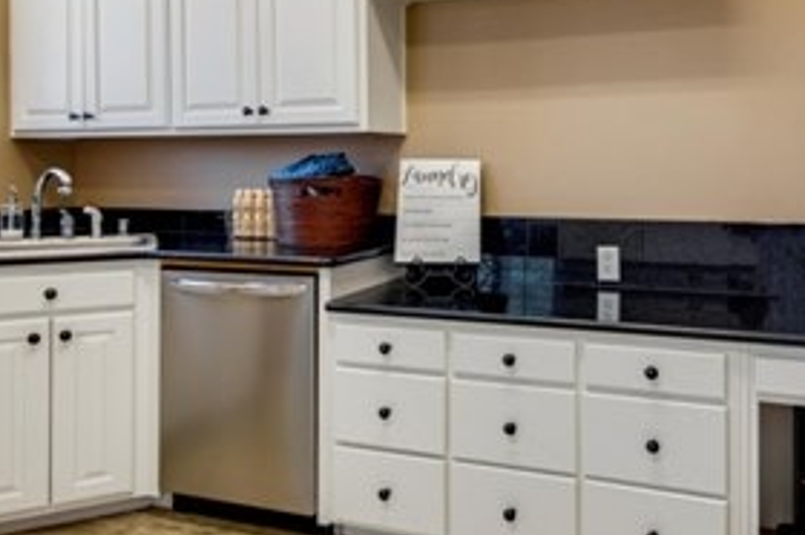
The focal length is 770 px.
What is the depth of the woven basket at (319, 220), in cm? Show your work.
Edge pixels: (273, 211), (379, 211)
True size ≈ 37.5 cm
Size in the image = 379 - 273 = 106 px
Depth = focal length * true size / size in the image = 770 * 37.5 / 106 = 272.4 cm
